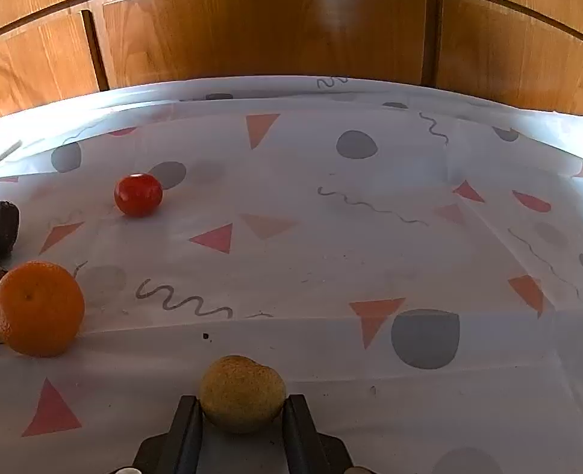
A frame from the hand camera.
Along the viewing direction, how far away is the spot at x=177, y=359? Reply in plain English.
The spot at x=177, y=359 is at a depth of 13.1 centimeters.

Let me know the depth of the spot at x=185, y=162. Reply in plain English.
The camera's distance to the spot at x=185, y=162 comes out to 26.1 centimeters.

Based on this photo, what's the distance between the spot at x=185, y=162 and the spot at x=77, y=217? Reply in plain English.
Measured in 3D, the distance from the spot at x=185, y=162 to the spot at x=77, y=217 is 8.6 centimeters.

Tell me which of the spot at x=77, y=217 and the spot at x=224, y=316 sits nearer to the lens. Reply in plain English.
Of the spot at x=224, y=316 and the spot at x=77, y=217, the one nearer the lens is the spot at x=224, y=316.

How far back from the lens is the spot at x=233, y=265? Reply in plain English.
The camera's distance to the spot at x=233, y=265 comes out to 17.8 centimeters.

